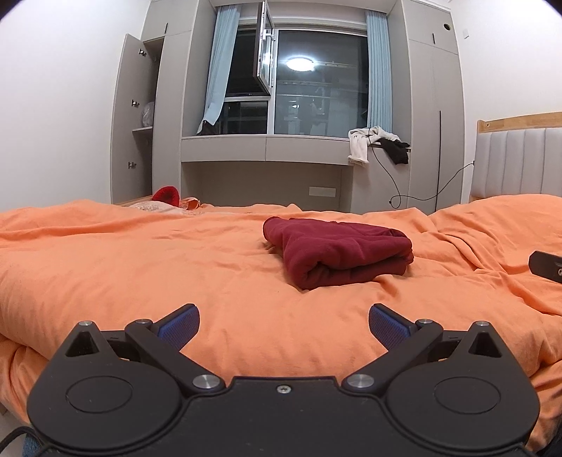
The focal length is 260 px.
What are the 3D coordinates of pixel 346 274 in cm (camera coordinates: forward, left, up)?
(35.7, -8.4, -4.3)

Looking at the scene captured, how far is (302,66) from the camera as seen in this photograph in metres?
2.446

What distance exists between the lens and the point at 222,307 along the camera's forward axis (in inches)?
9.87

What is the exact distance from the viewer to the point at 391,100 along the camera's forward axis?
215.6cm

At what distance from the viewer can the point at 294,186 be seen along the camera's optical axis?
2543mm

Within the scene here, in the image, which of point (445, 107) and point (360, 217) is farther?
point (445, 107)

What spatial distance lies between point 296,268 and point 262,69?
235.9cm

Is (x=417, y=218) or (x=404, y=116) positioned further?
(x=404, y=116)

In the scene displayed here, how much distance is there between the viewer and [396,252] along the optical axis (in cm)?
36.4

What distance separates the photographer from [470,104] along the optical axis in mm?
1617

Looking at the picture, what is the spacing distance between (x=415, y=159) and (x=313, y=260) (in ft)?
6.476

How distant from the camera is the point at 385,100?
2.168 metres

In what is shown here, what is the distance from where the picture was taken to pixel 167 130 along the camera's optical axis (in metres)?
1.905

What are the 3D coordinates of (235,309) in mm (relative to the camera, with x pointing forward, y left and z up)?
(251, 49, -65)

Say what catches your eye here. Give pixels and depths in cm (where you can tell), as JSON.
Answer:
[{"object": "padded headboard", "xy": [516, 162]}, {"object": "orange bedcover", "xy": [141, 260]}, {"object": "dark red garment", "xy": [337, 251], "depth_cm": 33.9}]

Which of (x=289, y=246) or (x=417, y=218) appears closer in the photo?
(x=289, y=246)

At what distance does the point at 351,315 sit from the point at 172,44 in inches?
101.22

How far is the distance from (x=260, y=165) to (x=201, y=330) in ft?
8.021
